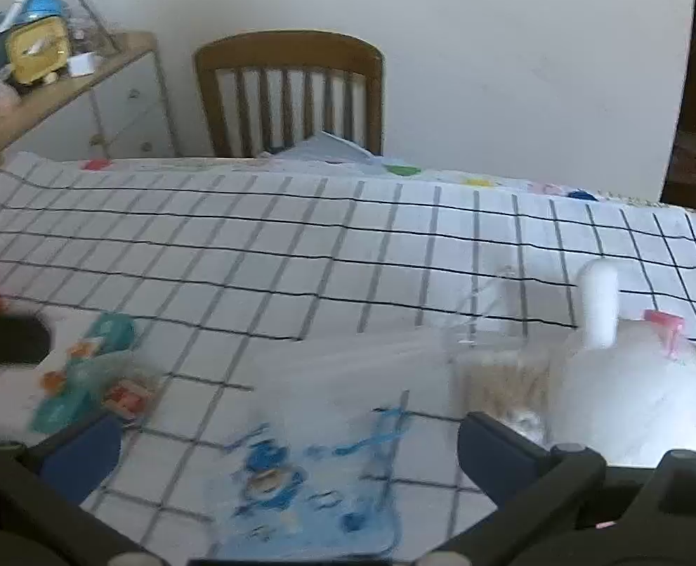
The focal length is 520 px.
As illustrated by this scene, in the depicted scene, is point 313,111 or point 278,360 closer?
point 278,360

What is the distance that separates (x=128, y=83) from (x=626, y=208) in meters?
1.034

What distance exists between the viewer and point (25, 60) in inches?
34.42

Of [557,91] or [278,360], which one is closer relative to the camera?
[278,360]

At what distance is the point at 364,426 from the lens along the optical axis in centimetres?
30.0

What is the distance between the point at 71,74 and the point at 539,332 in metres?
1.086

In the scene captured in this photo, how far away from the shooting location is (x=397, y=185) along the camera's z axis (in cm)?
52.5

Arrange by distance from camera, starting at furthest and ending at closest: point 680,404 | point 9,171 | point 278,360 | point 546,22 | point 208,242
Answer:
point 546,22
point 9,171
point 208,242
point 278,360
point 680,404

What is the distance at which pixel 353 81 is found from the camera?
41.30 inches

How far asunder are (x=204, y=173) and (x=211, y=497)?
39.8cm

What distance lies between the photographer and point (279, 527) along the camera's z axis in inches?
9.38

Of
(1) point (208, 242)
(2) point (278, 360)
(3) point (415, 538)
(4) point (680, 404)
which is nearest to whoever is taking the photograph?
(4) point (680, 404)

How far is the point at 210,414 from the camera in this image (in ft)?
1.017

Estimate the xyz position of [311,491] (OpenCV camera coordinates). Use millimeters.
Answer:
(-17, 108, 256)

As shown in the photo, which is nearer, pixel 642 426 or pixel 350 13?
pixel 642 426

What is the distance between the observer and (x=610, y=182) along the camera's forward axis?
1210 mm

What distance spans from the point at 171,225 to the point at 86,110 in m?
0.617

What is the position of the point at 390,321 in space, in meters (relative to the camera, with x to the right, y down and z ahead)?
(0.031, 0.027, 0.372)

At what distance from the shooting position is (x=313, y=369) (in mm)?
337

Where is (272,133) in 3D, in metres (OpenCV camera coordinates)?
(-0.177, -0.359, 1.210)

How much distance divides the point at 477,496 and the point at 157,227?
0.379 m

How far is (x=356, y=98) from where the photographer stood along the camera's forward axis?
3.525 feet

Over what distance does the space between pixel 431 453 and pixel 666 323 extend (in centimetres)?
14.8
